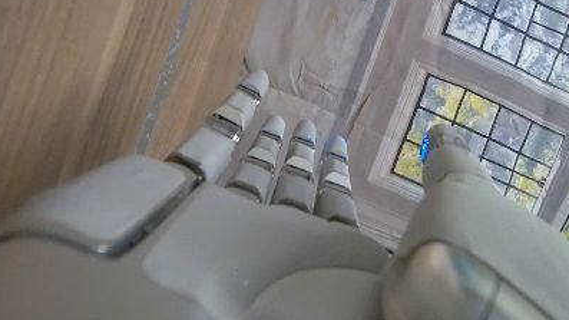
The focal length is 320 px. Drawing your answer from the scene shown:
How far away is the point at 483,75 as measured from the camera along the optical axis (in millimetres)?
499

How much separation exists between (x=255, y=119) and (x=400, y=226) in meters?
0.29

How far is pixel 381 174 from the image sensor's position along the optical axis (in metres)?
0.52

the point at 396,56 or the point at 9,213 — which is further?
the point at 396,56

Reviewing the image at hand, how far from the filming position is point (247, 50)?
519 mm

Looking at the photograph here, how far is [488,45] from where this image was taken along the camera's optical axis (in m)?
0.49

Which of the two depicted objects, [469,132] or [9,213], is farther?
[469,132]

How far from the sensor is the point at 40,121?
0.541ft

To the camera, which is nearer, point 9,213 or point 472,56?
point 9,213

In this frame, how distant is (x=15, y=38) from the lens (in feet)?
0.44

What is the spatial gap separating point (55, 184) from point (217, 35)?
0.733 feet

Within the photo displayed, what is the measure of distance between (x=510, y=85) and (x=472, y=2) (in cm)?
14.5

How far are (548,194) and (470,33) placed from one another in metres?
0.30

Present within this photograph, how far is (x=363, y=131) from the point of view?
0.52 metres

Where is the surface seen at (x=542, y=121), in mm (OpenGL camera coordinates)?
(447, 62, -510)

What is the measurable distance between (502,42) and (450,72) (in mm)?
101

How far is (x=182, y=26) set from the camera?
0.27 metres

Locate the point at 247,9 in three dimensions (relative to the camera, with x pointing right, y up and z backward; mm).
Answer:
(-50, 193, -434)

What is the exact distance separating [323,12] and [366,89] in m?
0.14

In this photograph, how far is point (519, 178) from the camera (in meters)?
0.52

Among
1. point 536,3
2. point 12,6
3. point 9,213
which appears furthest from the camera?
point 536,3

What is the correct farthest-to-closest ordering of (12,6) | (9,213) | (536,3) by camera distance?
(536,3) → (9,213) → (12,6)

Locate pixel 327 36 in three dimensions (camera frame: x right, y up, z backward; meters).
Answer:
(0.073, 0.189, -0.510)
